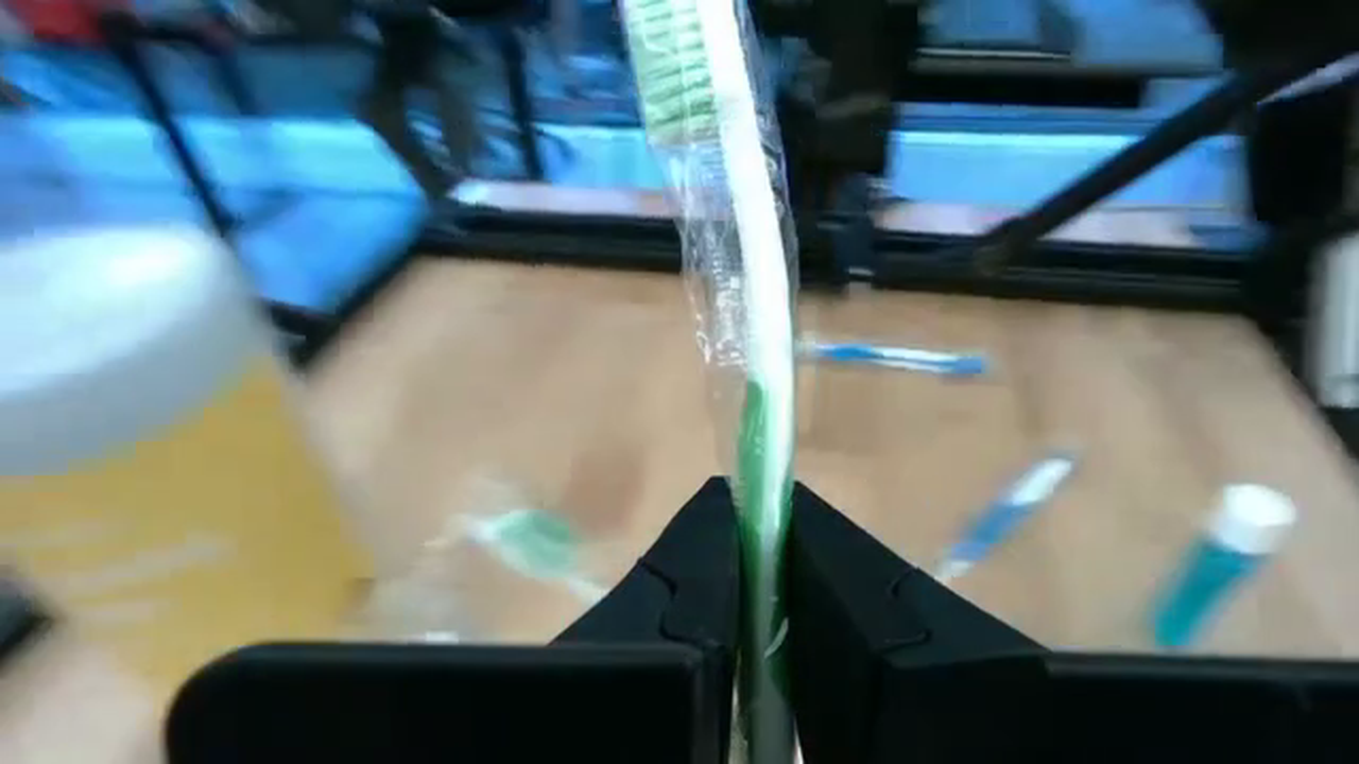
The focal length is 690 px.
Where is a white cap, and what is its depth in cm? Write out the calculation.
Location: (1258, 512)
Edge pixels: (1240, 552), (1265, 489)
Size in the image = √((1265 - 1240)² + (552 - 489)²) = 68 px
Physical size ≈ 2.8 cm
Distance from the camera = focal length · physical size / size in the image = 690 · 2.8 / 68 = 28.4 cm
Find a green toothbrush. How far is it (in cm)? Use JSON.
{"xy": [691, 66], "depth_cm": 9.6}
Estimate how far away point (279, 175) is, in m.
3.22
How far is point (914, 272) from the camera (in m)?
0.58
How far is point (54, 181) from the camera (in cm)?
307.7
